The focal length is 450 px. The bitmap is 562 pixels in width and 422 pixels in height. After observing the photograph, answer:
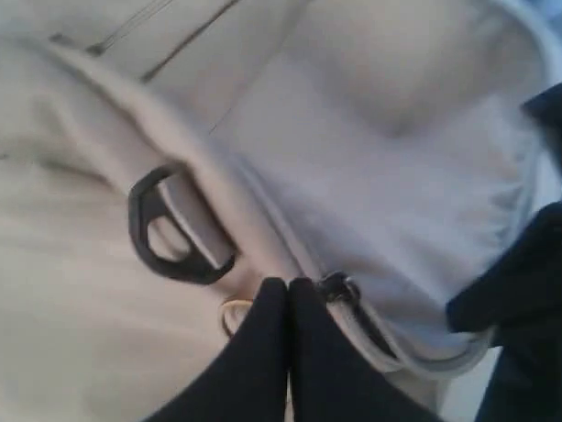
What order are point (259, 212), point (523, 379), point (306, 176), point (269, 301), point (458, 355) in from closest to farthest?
point (269, 301) < point (259, 212) < point (458, 355) < point (306, 176) < point (523, 379)

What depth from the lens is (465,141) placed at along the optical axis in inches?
13.42

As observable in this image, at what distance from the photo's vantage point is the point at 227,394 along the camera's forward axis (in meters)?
0.070

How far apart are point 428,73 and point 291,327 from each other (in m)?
0.314

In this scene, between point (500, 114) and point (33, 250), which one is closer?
point (33, 250)

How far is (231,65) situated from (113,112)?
19.2 cm

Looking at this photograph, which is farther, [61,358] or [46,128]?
[61,358]

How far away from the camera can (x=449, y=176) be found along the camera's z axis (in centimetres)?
33.1

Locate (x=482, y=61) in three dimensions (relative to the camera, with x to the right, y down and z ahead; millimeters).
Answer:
(160, -119, 357)

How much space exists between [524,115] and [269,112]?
0.649 ft

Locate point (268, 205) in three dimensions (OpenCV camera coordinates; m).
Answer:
(-0.005, -0.002, 0.171)

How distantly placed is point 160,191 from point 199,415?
108 mm

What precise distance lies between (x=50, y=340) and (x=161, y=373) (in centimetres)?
6.5

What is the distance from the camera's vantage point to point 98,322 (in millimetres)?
269

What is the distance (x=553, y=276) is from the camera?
0.209m

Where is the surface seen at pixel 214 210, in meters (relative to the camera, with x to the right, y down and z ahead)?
(-0.025, 0.000, 0.170)

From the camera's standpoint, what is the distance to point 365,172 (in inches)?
13.68

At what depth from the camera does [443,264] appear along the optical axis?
10.68 inches

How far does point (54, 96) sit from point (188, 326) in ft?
0.507

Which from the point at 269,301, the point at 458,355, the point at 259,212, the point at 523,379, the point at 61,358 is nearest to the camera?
the point at 269,301

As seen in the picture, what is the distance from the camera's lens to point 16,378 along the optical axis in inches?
10.10

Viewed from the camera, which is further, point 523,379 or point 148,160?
point 523,379

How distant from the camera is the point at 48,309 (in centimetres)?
26.6
